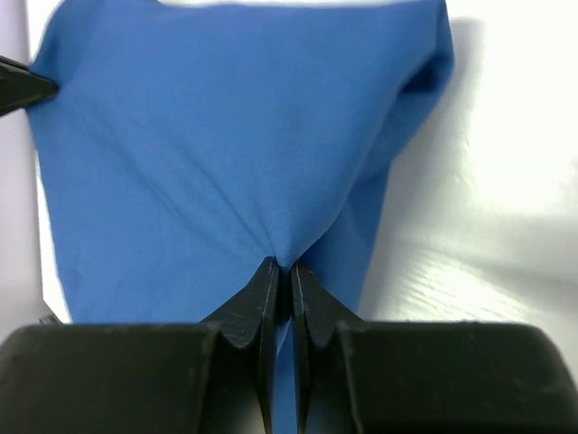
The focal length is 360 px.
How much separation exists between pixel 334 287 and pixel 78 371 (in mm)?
137

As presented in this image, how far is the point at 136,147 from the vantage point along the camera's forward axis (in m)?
0.22

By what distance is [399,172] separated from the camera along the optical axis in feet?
0.64

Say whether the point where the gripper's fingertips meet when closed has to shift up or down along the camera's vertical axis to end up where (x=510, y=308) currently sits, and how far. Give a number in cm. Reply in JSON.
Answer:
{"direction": "down", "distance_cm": 2.5}

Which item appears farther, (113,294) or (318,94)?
(113,294)

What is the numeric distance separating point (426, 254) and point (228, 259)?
0.344 feet

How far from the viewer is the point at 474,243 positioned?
174 mm

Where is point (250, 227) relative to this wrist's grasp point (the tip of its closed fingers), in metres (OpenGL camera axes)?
(-0.014, 0.013, -0.014)

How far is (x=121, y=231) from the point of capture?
9.30 inches

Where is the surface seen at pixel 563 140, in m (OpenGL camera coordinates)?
(0.116, 0.032, -0.147)

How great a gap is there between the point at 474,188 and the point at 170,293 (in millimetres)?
171

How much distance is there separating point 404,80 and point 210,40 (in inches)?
4.18

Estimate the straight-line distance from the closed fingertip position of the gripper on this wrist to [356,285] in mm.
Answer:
47

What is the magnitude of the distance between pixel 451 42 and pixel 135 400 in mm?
173

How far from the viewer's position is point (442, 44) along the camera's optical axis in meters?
0.15

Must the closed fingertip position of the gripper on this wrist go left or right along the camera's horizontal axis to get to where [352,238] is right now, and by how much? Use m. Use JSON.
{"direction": "right", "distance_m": 0.033}

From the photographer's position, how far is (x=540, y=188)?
0.15 metres

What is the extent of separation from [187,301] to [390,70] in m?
0.15

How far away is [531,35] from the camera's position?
150 millimetres

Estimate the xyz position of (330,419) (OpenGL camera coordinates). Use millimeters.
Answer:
(5, -25, -43)

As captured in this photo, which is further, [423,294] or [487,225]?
[423,294]

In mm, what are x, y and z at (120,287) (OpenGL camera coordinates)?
(-109, -47, -232)

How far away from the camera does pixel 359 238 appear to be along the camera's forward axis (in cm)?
17.3

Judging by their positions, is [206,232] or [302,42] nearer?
[302,42]

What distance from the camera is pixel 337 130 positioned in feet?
0.47

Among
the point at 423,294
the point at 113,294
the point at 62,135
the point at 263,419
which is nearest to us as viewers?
the point at 263,419

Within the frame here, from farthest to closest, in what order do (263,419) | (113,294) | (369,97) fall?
(113,294) → (369,97) → (263,419)
